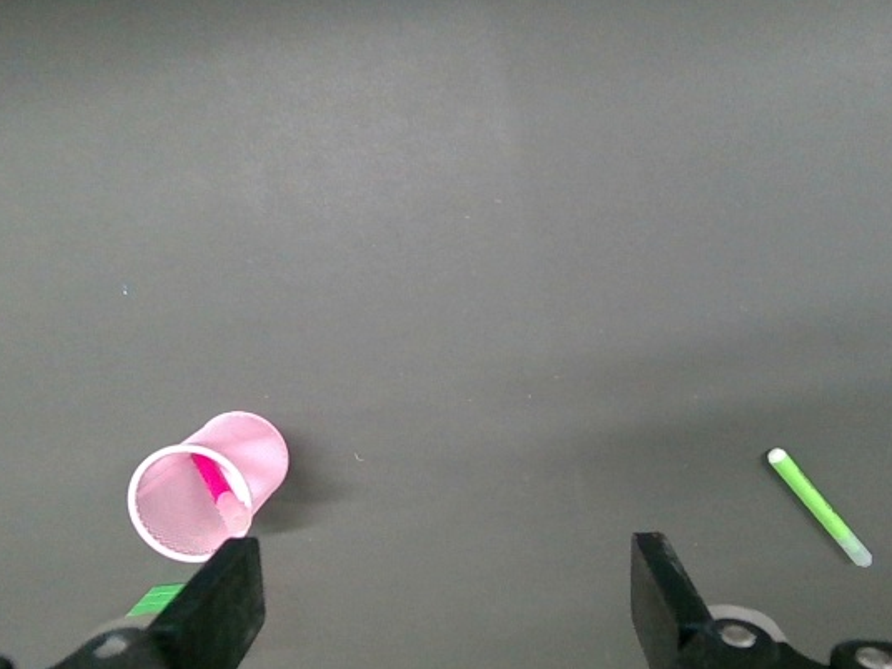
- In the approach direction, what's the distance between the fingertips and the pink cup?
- 13.7 inches.
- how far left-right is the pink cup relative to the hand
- Left 9.0 inches.
